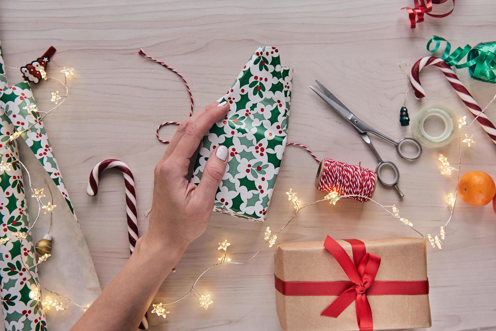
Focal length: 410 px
**Would you say the pair of scissors sits under 20 centimeters away from the camera? Answer yes or no.**
No

**Along the viewing direction, how far away is the red and white striped candy cane at (128,193)?**
47.3 centimeters

**Please report the distance between the lens and the spot at (205,258).**
47.8 centimeters

**camera to the spot at (412,223) distance pls**
47.7 centimeters

**Does the spot at (225,262) sit beyond the 100 centimeters mark from the camera? Answer yes or no.**
No

**what's the real distance the pair of scissors at (366,139) to the red and white striped candy cane at (128,193)**
28.5 centimeters

**I want to know how far the spot at (297,51) is from the camera.**
48.7 centimeters

